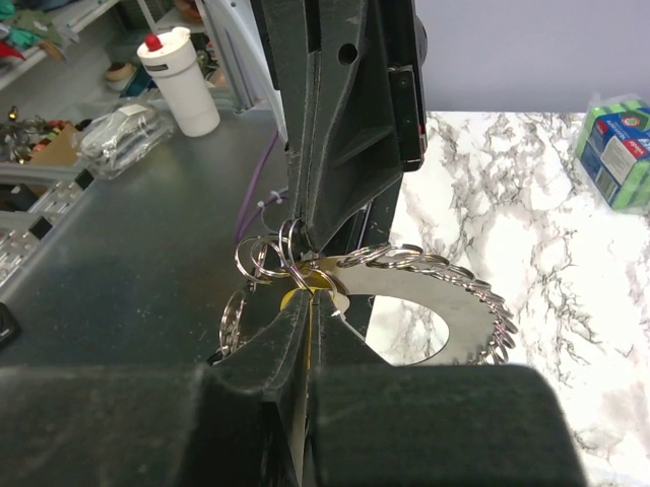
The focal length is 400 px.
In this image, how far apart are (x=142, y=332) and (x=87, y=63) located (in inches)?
101.73

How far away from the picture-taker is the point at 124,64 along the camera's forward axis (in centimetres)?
251.5

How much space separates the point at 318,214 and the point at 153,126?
69.5 centimetres

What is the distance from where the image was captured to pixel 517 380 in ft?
0.110

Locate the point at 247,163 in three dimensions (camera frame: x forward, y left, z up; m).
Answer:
(0.668, 0.135, 0.137)

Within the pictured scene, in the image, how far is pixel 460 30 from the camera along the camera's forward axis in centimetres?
59.4

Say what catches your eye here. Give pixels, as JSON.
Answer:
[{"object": "keyring", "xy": [479, 296]}]

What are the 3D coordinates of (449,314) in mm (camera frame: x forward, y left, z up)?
(167, -51, -29)

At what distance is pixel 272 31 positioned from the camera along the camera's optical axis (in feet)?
0.569

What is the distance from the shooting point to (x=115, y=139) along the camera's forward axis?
68.4cm

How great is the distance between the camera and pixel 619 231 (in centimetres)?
46.5

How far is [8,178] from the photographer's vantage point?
0.740 metres

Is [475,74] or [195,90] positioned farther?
[195,90]

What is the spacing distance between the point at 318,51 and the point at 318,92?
2.2cm

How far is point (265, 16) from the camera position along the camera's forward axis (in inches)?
6.85

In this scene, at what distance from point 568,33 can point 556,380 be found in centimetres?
48.7

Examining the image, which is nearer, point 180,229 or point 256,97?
point 180,229

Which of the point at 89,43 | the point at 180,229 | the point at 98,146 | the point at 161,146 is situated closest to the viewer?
the point at 180,229
